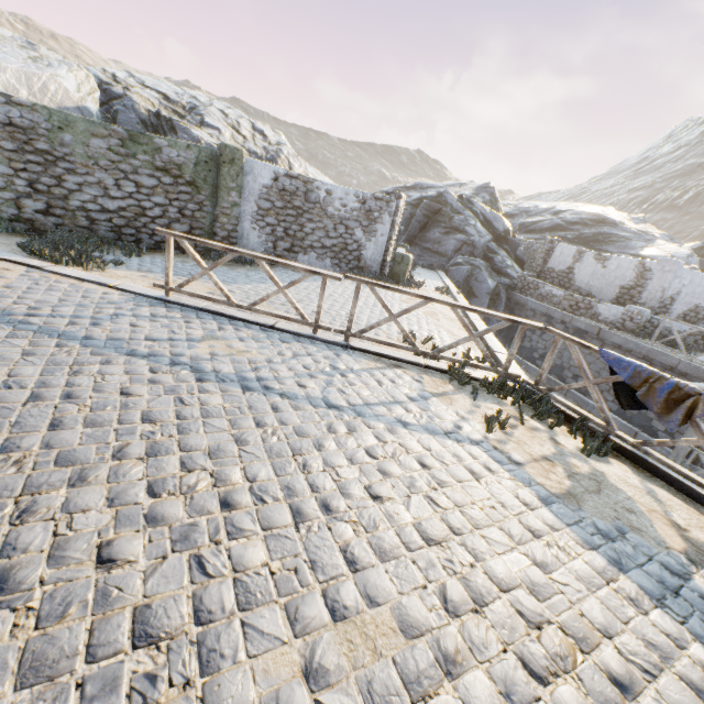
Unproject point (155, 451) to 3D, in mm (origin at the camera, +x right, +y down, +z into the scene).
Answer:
(-1729, 877, 3100)

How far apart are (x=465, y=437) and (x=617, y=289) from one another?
16.0 meters

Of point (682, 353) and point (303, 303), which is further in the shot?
point (682, 353)

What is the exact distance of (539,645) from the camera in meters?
2.28

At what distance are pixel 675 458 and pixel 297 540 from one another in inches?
573

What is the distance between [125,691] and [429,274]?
19113 millimetres

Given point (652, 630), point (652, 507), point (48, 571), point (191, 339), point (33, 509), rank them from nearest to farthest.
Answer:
point (48, 571), point (33, 509), point (652, 630), point (652, 507), point (191, 339)

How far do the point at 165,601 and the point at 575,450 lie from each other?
16.1 ft

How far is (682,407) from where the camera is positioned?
4336 mm

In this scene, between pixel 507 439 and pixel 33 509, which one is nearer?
pixel 33 509

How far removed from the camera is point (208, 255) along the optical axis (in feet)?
33.8

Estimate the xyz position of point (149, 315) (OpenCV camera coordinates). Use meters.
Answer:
(-3.36, -0.61, 5.83)

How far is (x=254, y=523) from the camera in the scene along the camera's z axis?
8.71ft

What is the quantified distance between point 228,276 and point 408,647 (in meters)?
8.83

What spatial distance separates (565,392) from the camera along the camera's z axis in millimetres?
15875

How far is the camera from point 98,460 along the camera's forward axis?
2.88 m

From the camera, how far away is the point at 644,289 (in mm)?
14781

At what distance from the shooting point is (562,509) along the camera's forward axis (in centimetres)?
356

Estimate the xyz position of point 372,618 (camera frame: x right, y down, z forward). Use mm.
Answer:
(128, 1673, 2207)

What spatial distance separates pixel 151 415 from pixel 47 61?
14263mm

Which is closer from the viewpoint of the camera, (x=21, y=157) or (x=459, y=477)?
(x=459, y=477)

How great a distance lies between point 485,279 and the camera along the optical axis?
1952 centimetres

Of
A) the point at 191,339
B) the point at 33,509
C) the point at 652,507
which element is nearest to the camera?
the point at 33,509
